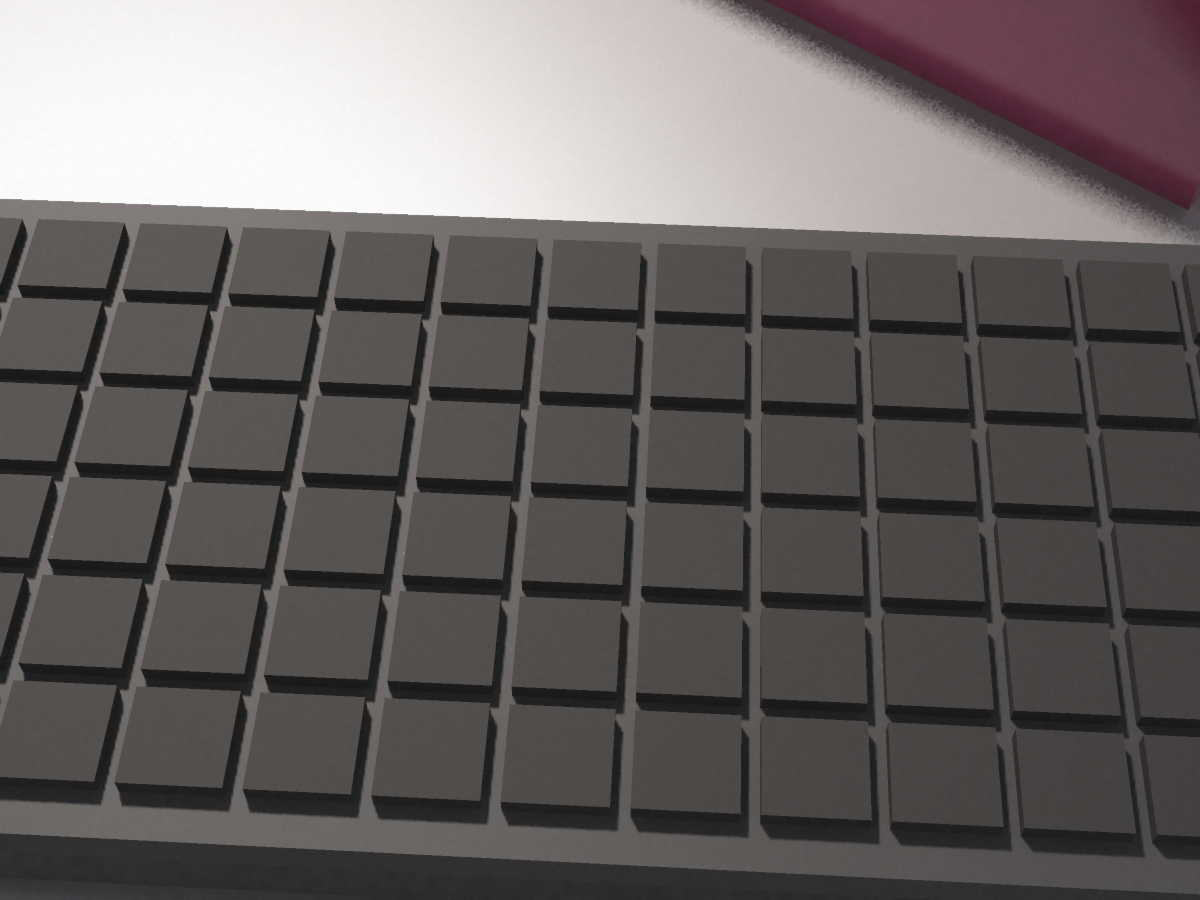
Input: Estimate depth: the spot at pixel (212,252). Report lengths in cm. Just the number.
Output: 32.6
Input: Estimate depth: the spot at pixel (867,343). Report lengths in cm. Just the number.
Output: 31.7
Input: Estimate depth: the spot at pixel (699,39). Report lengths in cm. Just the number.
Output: 38.4
